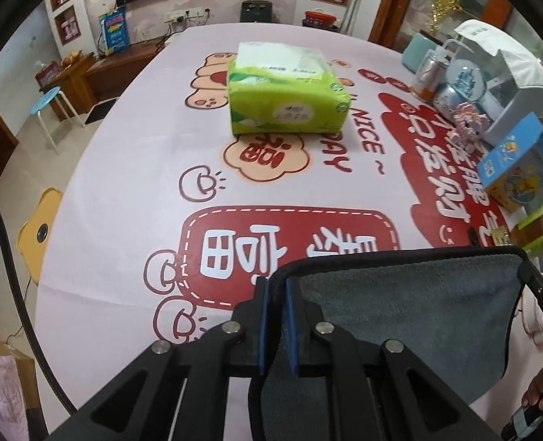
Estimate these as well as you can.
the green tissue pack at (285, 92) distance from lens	8 inches.
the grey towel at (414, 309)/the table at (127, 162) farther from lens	The table.
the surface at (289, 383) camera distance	5 inches.
